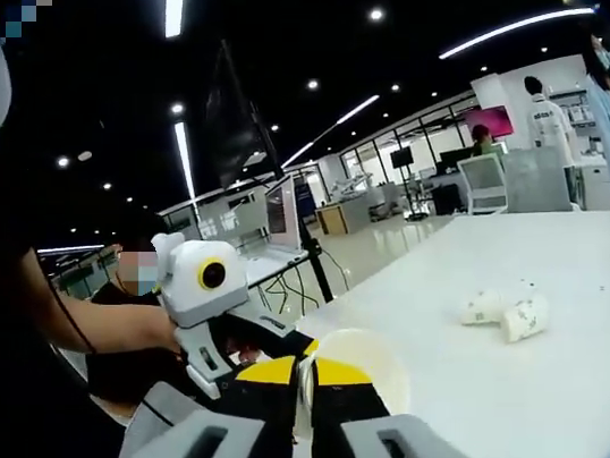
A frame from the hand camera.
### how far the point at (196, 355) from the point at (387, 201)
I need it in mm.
5482

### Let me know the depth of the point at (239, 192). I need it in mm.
5618

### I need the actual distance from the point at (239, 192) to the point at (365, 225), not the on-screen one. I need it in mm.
3064

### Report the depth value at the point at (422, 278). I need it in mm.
612

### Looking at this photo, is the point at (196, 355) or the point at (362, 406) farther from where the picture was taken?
point at (196, 355)

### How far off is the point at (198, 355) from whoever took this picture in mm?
155

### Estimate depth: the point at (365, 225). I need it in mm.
5227

